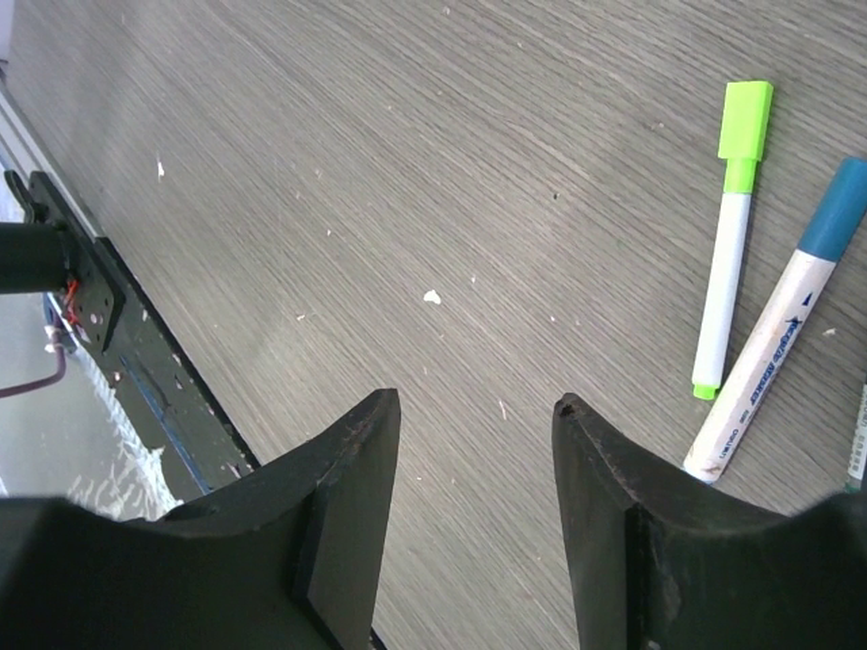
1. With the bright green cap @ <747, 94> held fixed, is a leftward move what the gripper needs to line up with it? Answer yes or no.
No
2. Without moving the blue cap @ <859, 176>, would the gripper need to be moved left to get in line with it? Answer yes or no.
No
